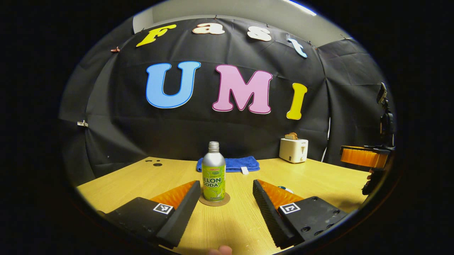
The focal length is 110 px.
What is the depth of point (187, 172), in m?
0.445
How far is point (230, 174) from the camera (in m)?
0.442
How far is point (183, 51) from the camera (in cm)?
49.6
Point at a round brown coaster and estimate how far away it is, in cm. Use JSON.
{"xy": [213, 204], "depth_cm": 23.5}
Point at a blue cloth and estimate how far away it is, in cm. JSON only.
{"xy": [234, 163], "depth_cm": 53.1}
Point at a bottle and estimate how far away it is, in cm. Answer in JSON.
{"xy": [213, 161], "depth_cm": 24.5}
